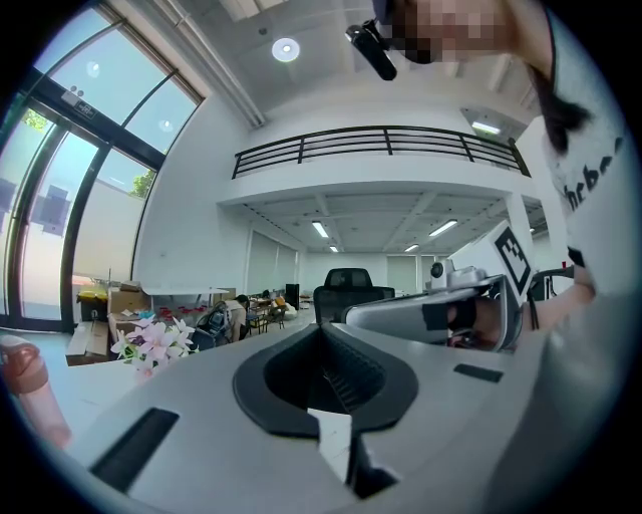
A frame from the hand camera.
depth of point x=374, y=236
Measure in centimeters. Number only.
457.5

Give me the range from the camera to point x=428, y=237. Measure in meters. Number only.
4.132

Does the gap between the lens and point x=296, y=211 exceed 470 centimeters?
No.

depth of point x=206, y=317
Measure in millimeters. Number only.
1355

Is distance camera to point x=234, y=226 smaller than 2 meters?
No.

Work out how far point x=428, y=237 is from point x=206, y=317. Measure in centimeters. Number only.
555.9

